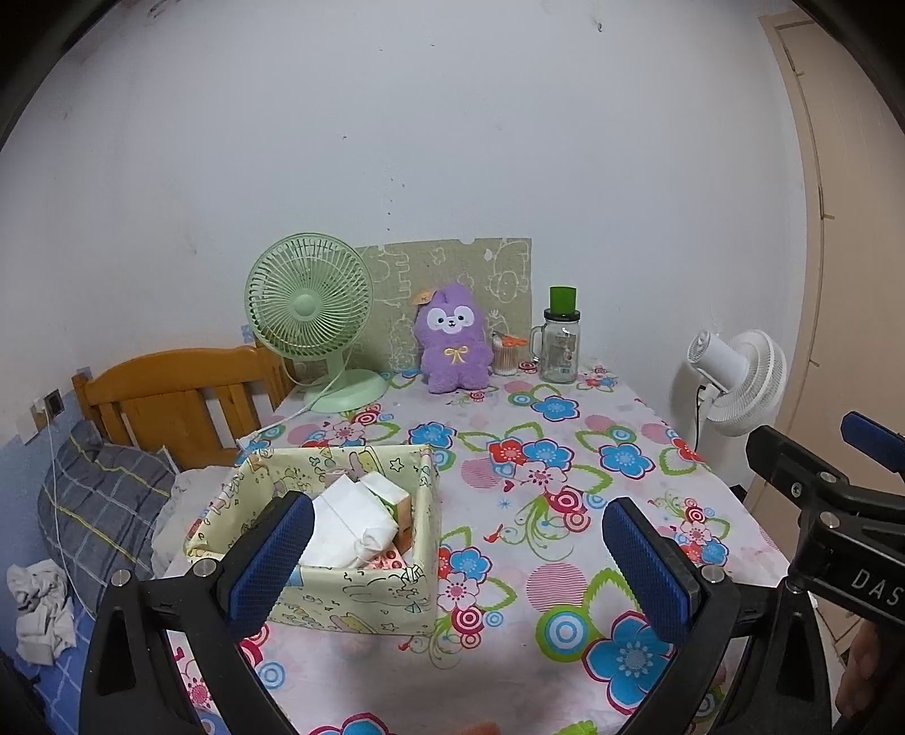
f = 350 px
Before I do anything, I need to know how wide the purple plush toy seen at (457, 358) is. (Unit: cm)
12.1 cm.
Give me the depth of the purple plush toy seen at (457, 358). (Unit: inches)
25.5 in.
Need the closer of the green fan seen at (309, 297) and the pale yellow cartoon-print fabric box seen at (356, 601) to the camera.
The pale yellow cartoon-print fabric box.
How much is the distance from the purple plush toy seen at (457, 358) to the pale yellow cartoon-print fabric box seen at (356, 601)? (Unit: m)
0.496 m.
